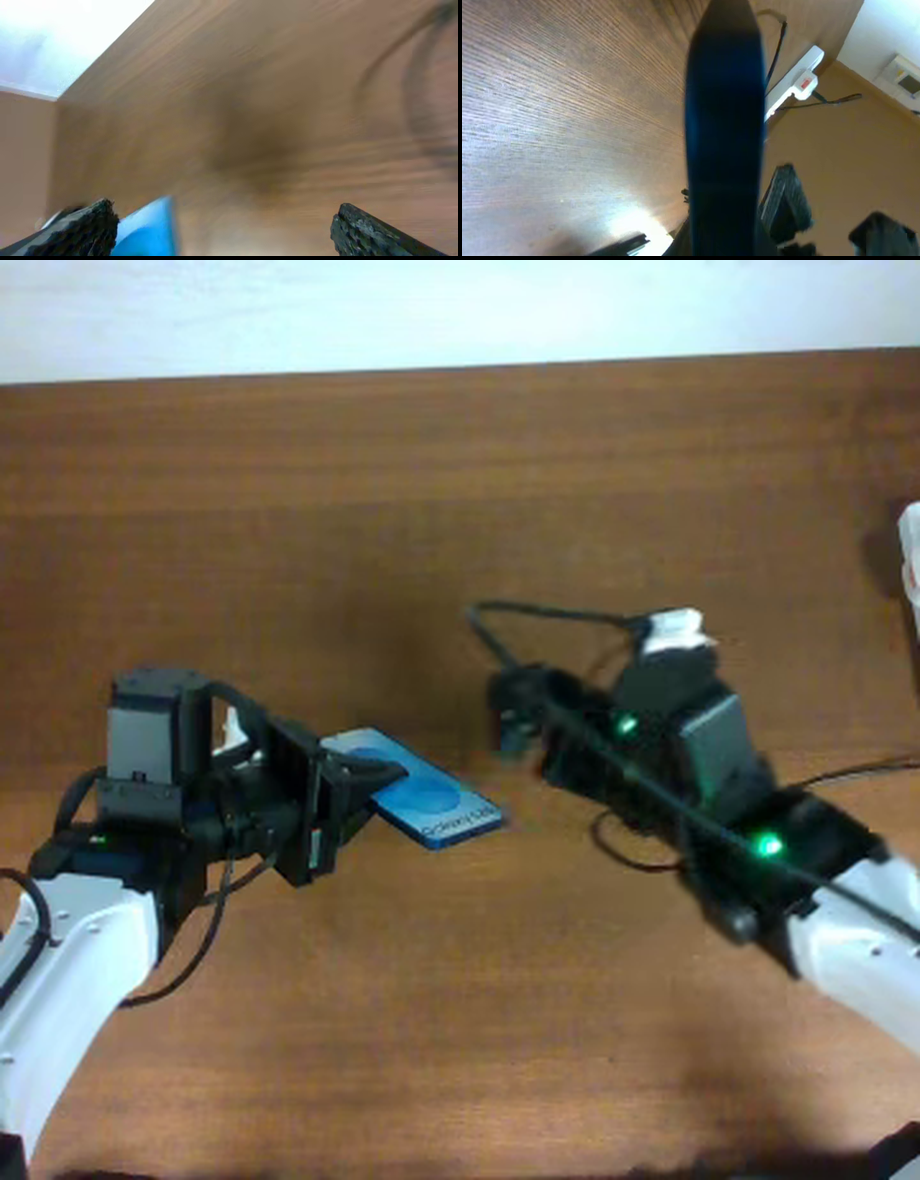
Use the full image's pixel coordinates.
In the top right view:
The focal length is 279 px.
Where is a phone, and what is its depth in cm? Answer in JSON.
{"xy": [726, 122], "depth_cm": 5.0}
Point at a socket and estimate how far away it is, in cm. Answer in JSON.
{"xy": [796, 87], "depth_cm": 54.7}
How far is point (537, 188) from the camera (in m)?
0.21
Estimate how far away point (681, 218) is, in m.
0.08
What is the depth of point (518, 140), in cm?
16.7
